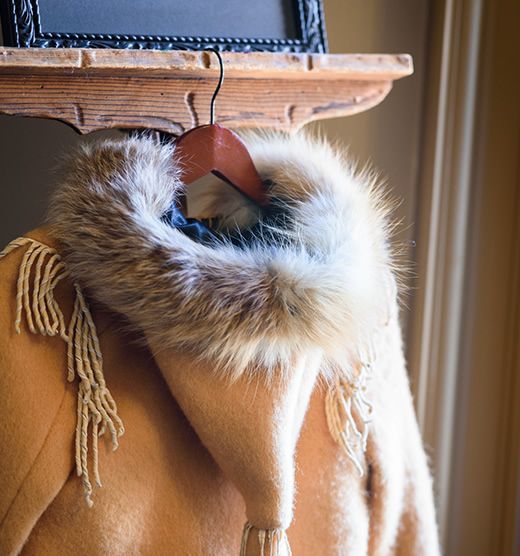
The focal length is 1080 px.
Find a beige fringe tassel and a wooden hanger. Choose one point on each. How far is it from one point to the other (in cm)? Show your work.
Beige fringe tassel: pixel (350, 409), depth ≈ 100.7 cm
Wooden hanger: pixel (219, 155), depth ≈ 97.2 cm
Offset in the image plane ≈ 26.1 cm
Depth offset = 100.7 - 97.2 = 3.5 cm
Distance = √(offset in the image plane² + depth offset²) = √(26.1² + 3.5²) = 26.3 cm
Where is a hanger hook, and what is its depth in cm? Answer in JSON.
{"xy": [218, 84], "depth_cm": 96.6}
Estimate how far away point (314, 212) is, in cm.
94.5
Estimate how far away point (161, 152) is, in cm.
92.3
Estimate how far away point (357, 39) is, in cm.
131.0
